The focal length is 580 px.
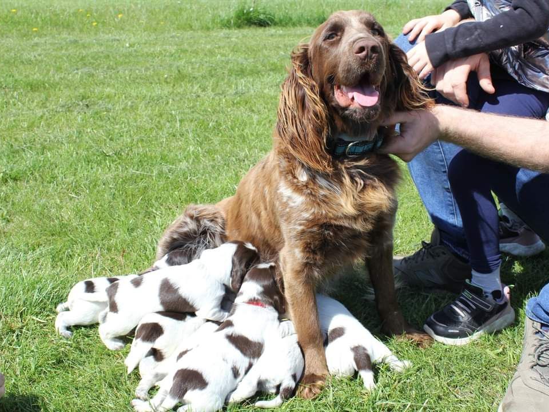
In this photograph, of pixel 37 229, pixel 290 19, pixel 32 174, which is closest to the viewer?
pixel 37 229

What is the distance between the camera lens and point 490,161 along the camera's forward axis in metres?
2.89

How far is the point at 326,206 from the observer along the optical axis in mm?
2651

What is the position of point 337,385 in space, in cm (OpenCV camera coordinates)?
(27, 77, 251)

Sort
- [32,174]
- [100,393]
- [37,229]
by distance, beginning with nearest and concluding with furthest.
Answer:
1. [100,393]
2. [37,229]
3. [32,174]

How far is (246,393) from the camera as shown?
237cm

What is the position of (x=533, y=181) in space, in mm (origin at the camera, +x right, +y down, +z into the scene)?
(1216, -117, 2747)

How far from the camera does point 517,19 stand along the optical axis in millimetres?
2554

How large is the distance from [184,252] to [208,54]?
25.3ft

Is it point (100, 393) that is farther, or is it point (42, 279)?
point (42, 279)

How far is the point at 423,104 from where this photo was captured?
8.83ft

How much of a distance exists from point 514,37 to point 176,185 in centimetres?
279

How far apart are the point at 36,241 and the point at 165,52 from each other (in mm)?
7537

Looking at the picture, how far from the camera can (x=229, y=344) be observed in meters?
2.45

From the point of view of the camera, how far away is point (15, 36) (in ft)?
41.5

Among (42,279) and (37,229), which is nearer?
(42,279)

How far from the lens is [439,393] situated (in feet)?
8.02

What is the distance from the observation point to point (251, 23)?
49.6ft

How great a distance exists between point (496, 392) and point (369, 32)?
1.67 meters

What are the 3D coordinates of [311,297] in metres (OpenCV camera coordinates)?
(0.17, 0.43, 2.73)

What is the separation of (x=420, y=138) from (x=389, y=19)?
13862mm

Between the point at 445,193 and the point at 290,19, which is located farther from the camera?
the point at 290,19

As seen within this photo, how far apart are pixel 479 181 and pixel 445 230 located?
58 centimetres
